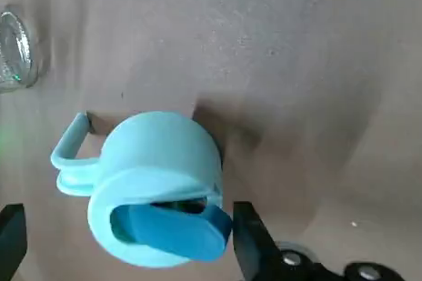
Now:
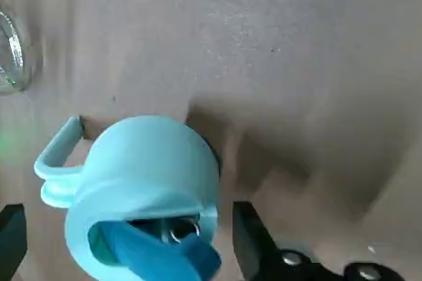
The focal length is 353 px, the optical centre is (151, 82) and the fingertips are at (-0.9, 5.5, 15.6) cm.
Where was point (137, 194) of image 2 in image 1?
[153, 182]
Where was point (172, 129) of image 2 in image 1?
[182, 124]
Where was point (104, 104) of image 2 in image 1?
[112, 100]
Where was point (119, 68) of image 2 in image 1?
[128, 67]
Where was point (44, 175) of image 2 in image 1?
[60, 166]
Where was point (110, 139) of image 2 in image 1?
[124, 133]
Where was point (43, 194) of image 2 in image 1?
[59, 184]
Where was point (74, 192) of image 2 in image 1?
[93, 181]
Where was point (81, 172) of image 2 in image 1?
[99, 163]
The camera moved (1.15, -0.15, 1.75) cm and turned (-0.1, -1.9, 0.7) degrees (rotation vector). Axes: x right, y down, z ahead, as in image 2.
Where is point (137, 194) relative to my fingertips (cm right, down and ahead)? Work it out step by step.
Same point in image 1: (153, 182)
Lens distortion: small
With the camera's turn undone = (153, 182) rotated by (0.1, 1.9, -0.7) degrees = (166, 181)
Shift in x = 166 − 137 = 29 px
Pixels from centre = 166 − 151 = 15 px
Depth = (focal length × move right − pixels from centre × move ahead) / shift = (353 × 1.15 − 15 × 1.75) / 29 = (405.95 − 26.25) / 29 = 379.7 / 29 = 13.1 cm
Right of the camera = (x − centre x) × depth / focal length = (137 − 151) × 13.1 / 353 = -0.5 cm
Down from the camera = (y − centre y) × depth / focal length = (194 − 82) × 13.1 / 353 = 4.2 cm
Offset = (right, down, depth) − fingertips = (-0.5, 4.2, 13.1) − (-0.9, 5.5, 15.6) = (0.4, -1.3, -2.5) cm
Between the fingers? maybe
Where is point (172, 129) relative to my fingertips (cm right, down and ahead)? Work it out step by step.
Same point in image 1: (182, 124)
Lens distortion: small
With the camera's turn undone = (182, 124) rotated by (0.1, 1.9, -0.7) degrees = (194, 123)
Shift in x = 194 − 172 = 22 px
Pixels from centre = 194 − 151 = 43 px
Depth = (focal length × move right − pixels from centre × move ahead) / shift = (353 × 1.15 − 43 × 1.75) / 22 = (405.95 − 75.25) / 22 = 330.7 / 22 = 15.0 cm
Right of the camera = (x − centre x) × depth / focal length = (172 − 151) × 15.0 / 353 = 0.9 cm
Down from the camera = (y − centre y) × depth / focal length = (129 − 82) × 15.0 / 353 = 2.0 cm
Offset = (right, down, depth) − fingertips = (0.9, 2.0, 15.0) − (-0.9, 5.5, 15.6) = (1.8, -3.5, -0.6) cm
Between the fingers? no
